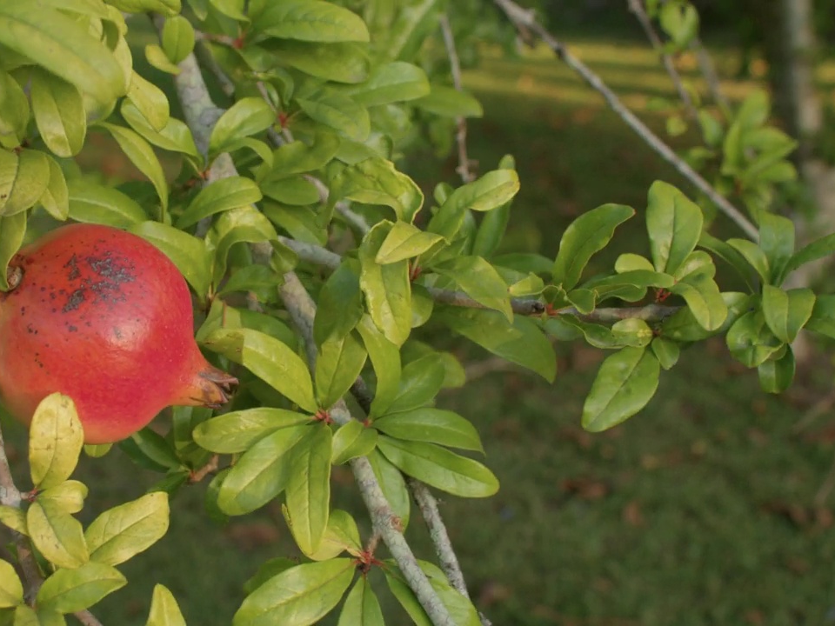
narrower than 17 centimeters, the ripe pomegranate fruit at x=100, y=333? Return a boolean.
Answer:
true
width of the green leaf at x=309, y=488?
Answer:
1.7 centimeters
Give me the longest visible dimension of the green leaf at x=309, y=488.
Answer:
That's around 4.6 centimeters.
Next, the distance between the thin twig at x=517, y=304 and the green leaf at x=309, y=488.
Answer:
About 11.9 centimeters apart.
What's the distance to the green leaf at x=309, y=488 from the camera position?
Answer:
Roughly 54.0 centimeters from the viewpoint.
